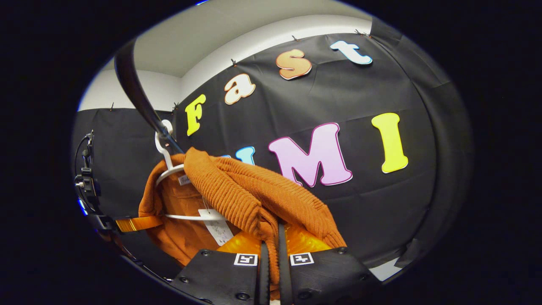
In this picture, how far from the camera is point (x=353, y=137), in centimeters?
The camera is 49.7 centimeters from point (x=353, y=137).
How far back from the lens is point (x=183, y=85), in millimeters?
Looks like 1475 millimeters.
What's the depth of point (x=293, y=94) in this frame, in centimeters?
Depth: 61.4 centimeters.
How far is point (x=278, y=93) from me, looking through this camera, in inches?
I'd estimate 25.3 inches.
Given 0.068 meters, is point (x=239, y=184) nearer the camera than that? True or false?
False
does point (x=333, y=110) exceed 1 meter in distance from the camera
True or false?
False
